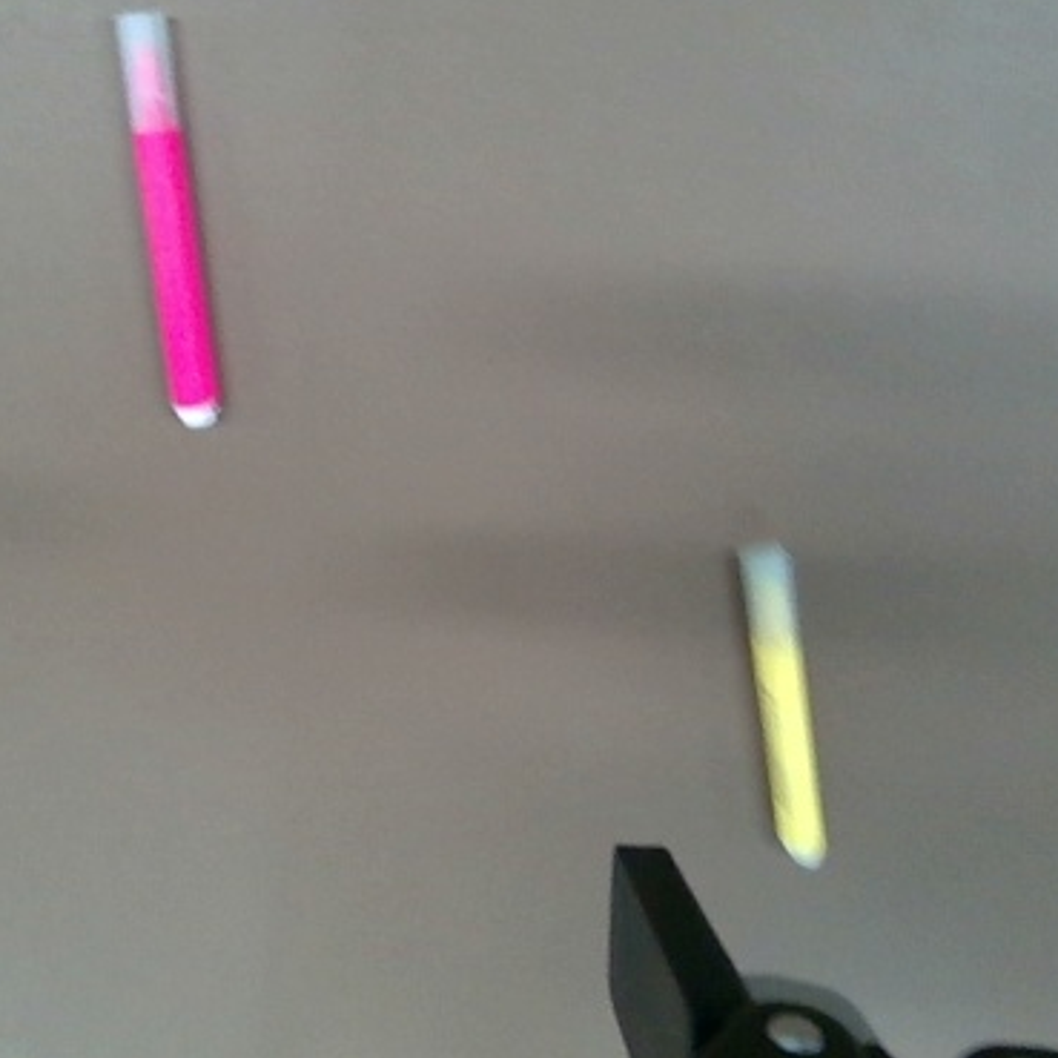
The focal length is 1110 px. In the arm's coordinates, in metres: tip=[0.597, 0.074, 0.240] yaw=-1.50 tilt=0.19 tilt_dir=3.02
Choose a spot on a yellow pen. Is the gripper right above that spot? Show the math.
Yellow pen: at (766, 566)
Going straight down, the gripper lands at: (353, 441)
Offset right in the image ≈ 0.148 m
Offset up in the image ≈ -0.048 m
Image right, in the arm's axes = (cos(yaw), sin(yaw)) = (cos(-1.50), sin(-1.50)) = (0.071, -0.997)
Image up, in the arm's axes = (-sin(yaw), cos(yaw)) = (0.997, 0.071)
Move = offset right × image right + offset up × image up = 0.148 × (0.071, -0.997) + (-0.048) × (0.997, 0.071) = (-0.037, -0.151) m
Goal = tip + move = (0.597, 0.074) + (-0.037, -0.151) = (0.560, -0.077) m
Length of the move = √((-0.037)² + (-0.151)²) = 0.155 m
Lined up (within 0.02 m)? 0.155 ≥ 0.02, so no
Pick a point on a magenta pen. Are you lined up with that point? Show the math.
Magenta pen: at (161, 150)
Going straight down, the gripper lands at: (353, 441)
Offset right in the image ≈ -0.059 m
Offset up in the image ≈ 0.098 m
Image right, in the arm's axes = (cos(yaw), sin(yaw)) = (cos(-1.50), sin(-1.50)) = (0.071, -0.997)
Image up, in the arm's axes = (-sin(yaw), cos(yaw)) = (0.997, 0.071)
Move = offset right × image right + offset up × image up = -0.059 × (0.071, -0.997) + 0.098 × (0.997, 0.071) = (0.094, 0.066) m
Goal = tip + move = (0.597, 0.074) + (0.094, 0.066) = (0.691, 0.140) m
Length of the move = √(0.094² + 0.066²) = 0.115 m
Lined up (within 0.02 m)? 0.115 ≥ 0.02, so no
